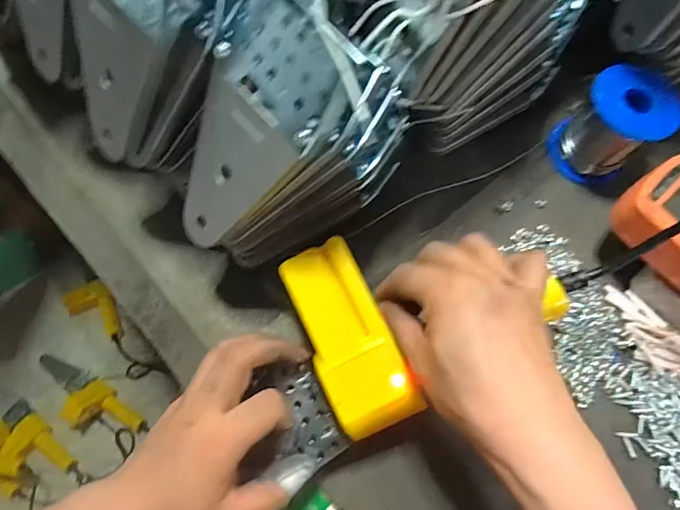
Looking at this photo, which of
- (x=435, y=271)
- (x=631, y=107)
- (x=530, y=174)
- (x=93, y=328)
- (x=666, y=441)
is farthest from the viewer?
(x=93, y=328)

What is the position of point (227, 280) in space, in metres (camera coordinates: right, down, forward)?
(-0.083, 0.020, 0.318)

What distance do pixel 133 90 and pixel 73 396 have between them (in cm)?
97.2

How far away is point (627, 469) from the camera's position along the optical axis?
298 mm

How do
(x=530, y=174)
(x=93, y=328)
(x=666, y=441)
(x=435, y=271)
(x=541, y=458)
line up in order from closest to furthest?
(x=541, y=458) → (x=435, y=271) → (x=666, y=441) → (x=530, y=174) → (x=93, y=328)

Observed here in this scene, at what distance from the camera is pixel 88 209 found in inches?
13.32

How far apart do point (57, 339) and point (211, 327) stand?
1019 millimetres

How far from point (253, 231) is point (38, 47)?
17.7 cm

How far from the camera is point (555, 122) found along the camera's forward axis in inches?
16.22

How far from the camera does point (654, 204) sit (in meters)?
0.305

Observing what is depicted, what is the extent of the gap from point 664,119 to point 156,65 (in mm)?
351

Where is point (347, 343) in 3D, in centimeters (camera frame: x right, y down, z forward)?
(0.4, 5.2, 24.8)

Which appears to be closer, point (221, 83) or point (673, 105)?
point (221, 83)

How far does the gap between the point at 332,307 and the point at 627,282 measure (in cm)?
25.2

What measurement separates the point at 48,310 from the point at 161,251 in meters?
0.980

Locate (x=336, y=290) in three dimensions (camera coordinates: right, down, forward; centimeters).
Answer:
(-0.3, 2.2, 25.9)

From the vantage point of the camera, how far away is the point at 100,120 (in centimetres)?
26.2

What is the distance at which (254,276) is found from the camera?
1.044ft

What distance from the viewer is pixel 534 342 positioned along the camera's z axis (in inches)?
7.77

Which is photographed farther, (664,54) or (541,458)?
(664,54)

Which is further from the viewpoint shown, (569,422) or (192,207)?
(192,207)

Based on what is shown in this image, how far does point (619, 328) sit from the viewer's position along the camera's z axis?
0.336m

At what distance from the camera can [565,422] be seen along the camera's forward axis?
0.182 meters
